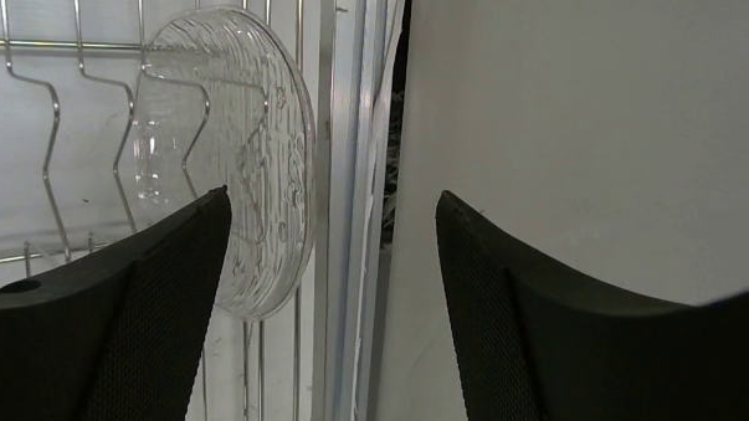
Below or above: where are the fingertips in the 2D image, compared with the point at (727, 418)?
above

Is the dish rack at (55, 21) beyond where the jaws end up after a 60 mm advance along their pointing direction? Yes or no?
yes

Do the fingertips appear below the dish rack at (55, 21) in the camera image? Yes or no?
yes

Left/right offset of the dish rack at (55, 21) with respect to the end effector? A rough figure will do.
left 153 mm

